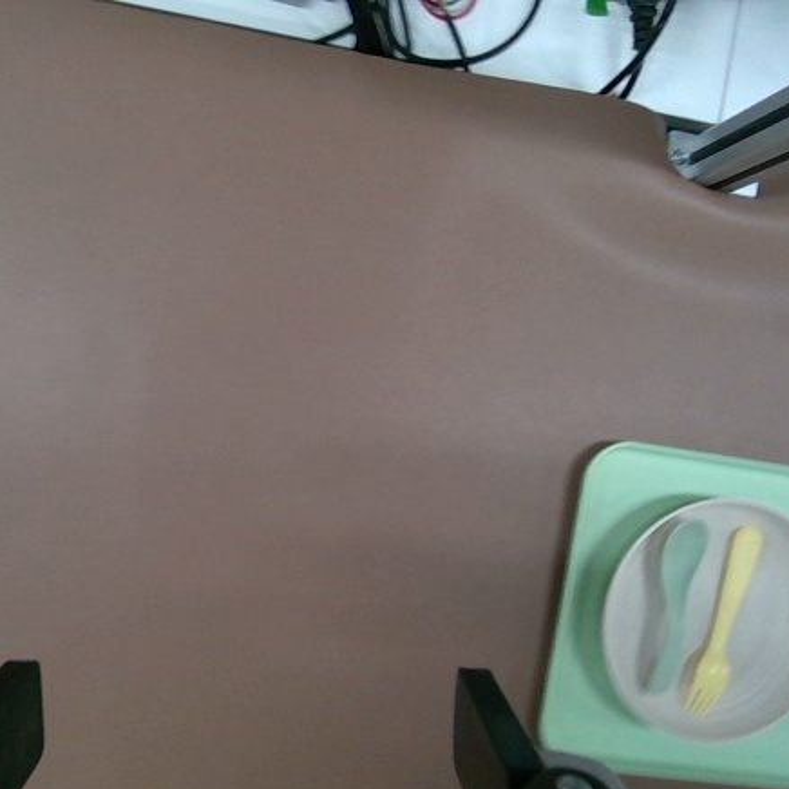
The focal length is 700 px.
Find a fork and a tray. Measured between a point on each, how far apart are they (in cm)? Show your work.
Fork: at (712, 670), depth ≈ 56.1 cm
Tray: at (636, 484), depth ≈ 55.7 cm
Offset across the image ≈ 16.4 cm
Depth offset = 56.1 - 55.7 = 0.4 cm
Total distance = sqrt(offset across the image^2 + depth offset^2) = sqrt(16.4^2 + 0.4^2) = 16.4 cm
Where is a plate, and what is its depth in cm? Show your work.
Position in the image: (784, 625)
Opposite edges: (720, 500), (720, 739)
Apparent size = 739 - 500 = 239 px
Actual size ≈ 19.3 cm
Distance from the camera = focal length * actual size / apparent size = 700 * 19.3 / 239 = 56.5 cm
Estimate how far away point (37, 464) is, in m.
0.515
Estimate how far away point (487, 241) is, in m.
0.540
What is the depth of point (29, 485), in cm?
51.5
